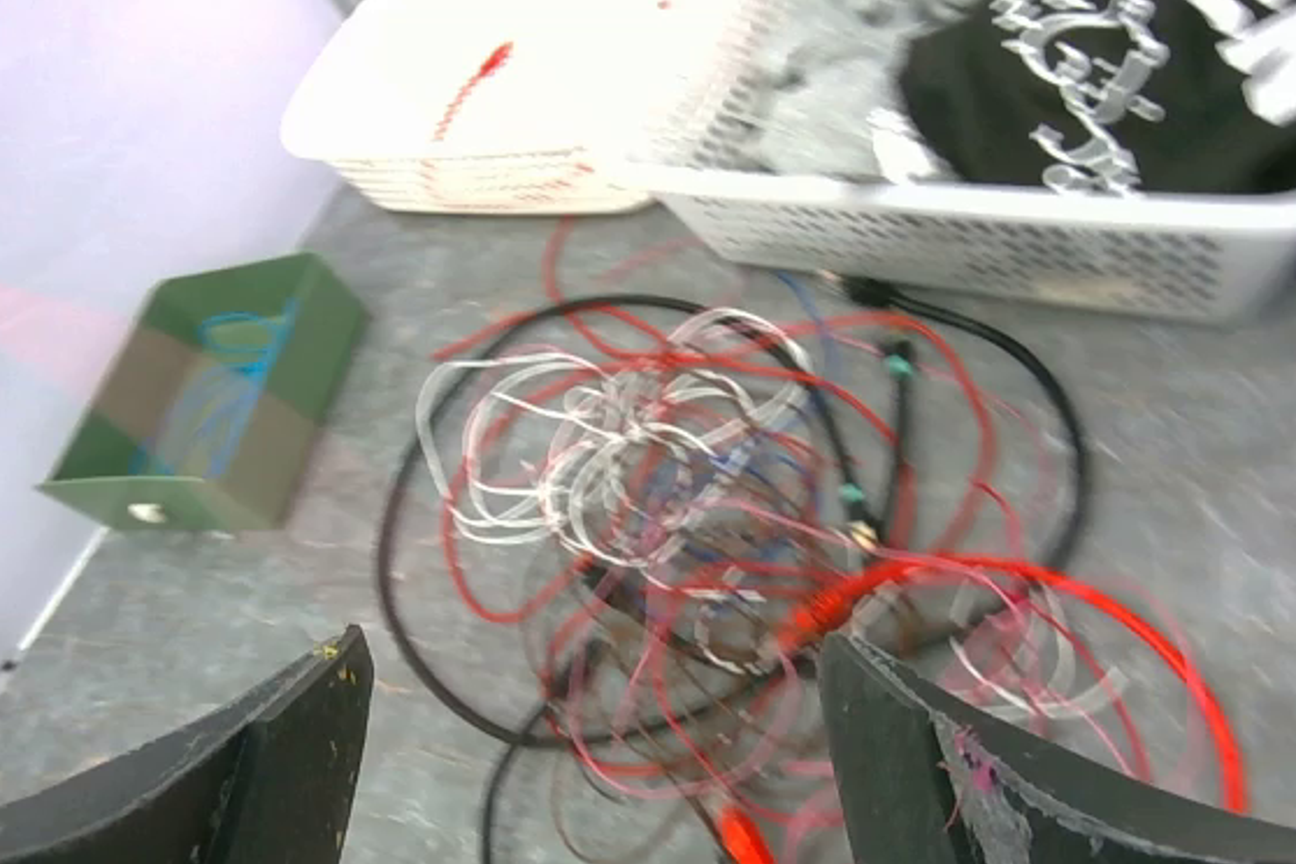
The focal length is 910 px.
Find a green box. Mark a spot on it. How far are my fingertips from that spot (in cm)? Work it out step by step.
Where the fingertips would meet: at (594, 658), depth: about 14.9 cm
Green box: at (200, 426), depth: about 70.1 cm
Forward = object depth - fingertip depth = 70.1 - 14.9 = 55.2 cm
Right of the fingertips: about -31.3 cm
Down from the fingertips: about -10.3 cm
Total distance = sqrt(forward^2 + right^2 + down^2) = sqrt(55.2^2 + (-31.3)^2 + (-10.3)^2) = 64.3 cm
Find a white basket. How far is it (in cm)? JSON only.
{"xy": [1171, 256], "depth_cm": 35.6}
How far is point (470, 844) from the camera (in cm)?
43.6
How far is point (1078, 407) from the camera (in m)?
0.413
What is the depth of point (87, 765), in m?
0.577
